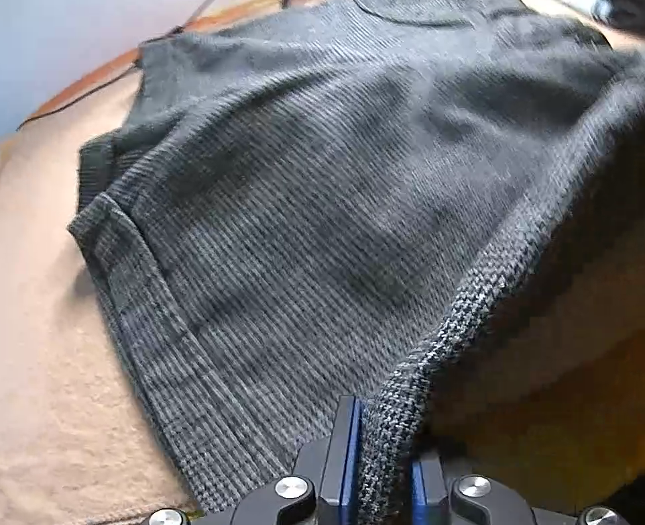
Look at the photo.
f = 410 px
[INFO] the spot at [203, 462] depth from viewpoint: 12 centimeters
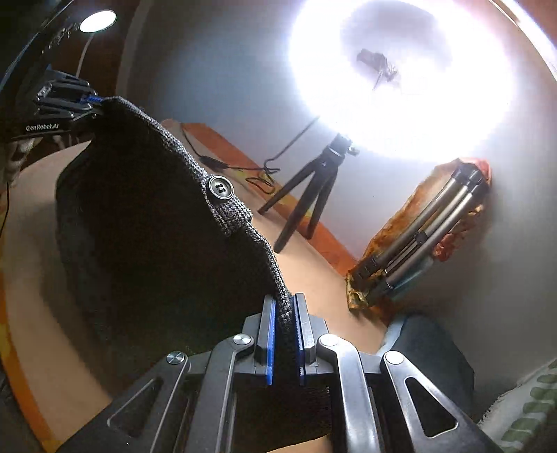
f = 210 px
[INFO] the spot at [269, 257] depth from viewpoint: 11 centimeters
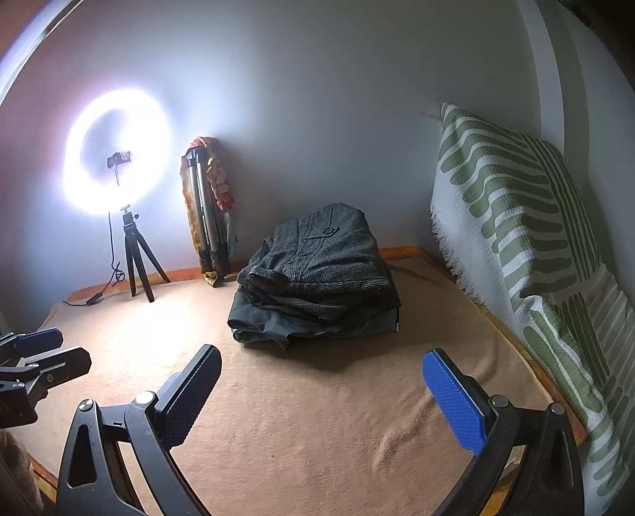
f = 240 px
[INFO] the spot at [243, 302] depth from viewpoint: 34 centimeters
